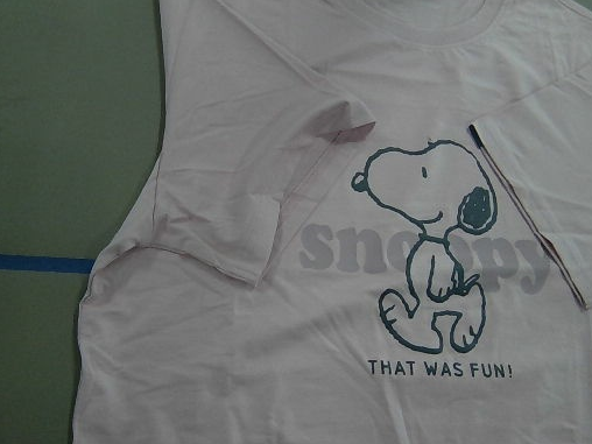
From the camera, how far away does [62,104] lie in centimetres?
38.9

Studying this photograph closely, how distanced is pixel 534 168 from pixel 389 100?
5.28 inches

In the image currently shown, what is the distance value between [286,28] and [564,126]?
0.837 feet

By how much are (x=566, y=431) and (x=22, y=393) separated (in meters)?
0.38

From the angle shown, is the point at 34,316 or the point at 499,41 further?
the point at 499,41

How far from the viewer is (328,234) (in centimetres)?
40.5

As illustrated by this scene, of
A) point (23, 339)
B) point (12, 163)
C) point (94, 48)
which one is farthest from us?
point (94, 48)

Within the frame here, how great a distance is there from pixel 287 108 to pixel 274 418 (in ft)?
0.76

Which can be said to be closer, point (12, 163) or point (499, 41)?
point (12, 163)

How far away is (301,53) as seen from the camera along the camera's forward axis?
0.45 meters

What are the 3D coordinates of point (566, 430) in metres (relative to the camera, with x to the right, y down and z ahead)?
(0.200, 0.155, 0.403)

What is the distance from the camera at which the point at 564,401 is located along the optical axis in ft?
1.34

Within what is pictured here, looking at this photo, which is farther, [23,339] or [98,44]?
[98,44]

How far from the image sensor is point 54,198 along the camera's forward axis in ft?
1.21

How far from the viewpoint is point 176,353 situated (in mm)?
356

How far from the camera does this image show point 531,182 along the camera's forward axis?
458 millimetres

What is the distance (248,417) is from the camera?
356mm

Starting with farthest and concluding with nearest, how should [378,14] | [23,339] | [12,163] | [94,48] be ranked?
1. [378,14]
2. [94,48]
3. [12,163]
4. [23,339]

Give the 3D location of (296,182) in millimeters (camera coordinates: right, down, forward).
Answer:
(0, -30, 412)

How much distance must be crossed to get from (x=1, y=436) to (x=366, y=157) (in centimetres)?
31.8

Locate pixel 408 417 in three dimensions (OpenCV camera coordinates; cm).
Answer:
(7.9, 13.8, 38.0)

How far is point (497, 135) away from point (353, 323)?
0.679 ft

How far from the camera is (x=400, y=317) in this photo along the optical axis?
39.9 centimetres
